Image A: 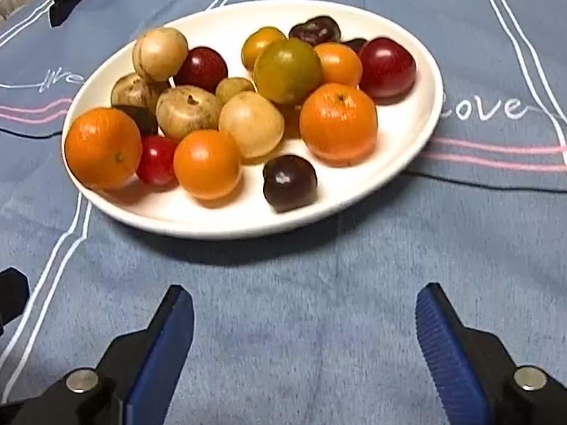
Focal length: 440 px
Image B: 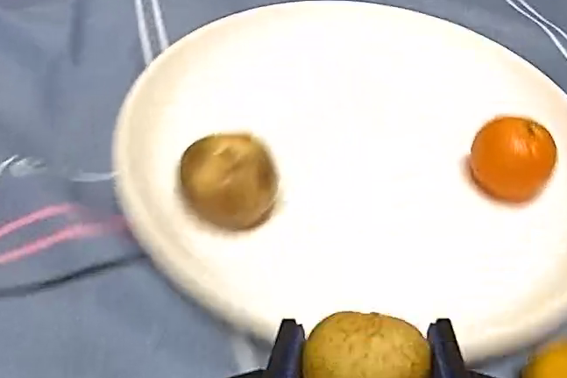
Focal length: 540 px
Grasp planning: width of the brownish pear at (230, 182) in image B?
about 4.3 centimeters

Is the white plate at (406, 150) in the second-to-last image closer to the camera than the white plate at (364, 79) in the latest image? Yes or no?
yes

